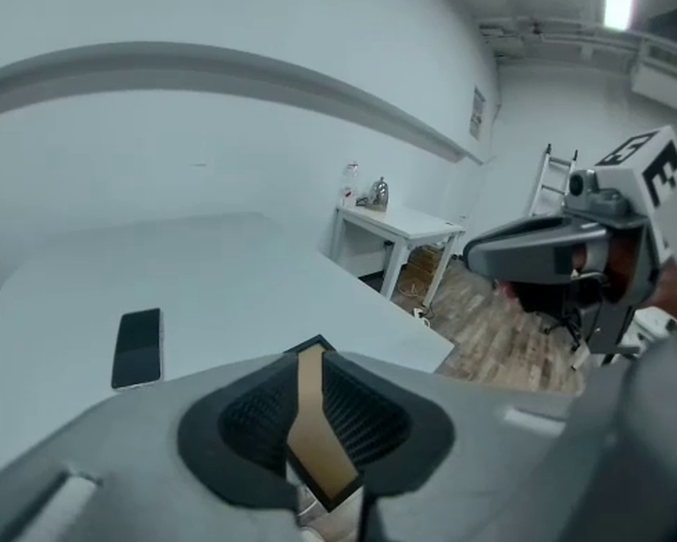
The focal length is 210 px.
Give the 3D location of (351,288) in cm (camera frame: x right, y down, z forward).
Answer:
(3.2, 4.2, 50.2)

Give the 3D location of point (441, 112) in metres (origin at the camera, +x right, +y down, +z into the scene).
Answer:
(0.877, -1.255, 1.361)

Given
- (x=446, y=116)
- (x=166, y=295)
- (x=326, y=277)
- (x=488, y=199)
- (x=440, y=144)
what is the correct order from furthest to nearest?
(x=488, y=199) > (x=440, y=144) > (x=446, y=116) > (x=326, y=277) > (x=166, y=295)

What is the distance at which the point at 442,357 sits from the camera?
0.347m

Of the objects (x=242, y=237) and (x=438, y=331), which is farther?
(x=438, y=331)

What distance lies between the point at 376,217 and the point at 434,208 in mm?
1376

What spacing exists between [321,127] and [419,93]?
814mm

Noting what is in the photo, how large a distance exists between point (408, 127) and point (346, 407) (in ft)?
6.038

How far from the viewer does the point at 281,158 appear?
3.102ft

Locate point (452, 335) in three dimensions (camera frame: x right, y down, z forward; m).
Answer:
(0.886, 0.502, 1.524)

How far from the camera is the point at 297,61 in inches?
24.90

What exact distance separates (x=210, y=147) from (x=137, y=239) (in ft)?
1.675

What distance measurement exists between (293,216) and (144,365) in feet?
3.484

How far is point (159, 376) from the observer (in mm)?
204

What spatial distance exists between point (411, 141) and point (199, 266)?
1734 millimetres

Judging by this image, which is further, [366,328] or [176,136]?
[176,136]

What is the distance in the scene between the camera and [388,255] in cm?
205.5

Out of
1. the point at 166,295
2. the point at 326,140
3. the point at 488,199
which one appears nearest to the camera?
the point at 166,295

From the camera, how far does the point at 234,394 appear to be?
0.064 metres

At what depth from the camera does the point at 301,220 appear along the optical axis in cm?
121.3

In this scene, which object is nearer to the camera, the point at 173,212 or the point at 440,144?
the point at 173,212

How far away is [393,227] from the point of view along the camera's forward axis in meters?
1.053

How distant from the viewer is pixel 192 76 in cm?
50.7
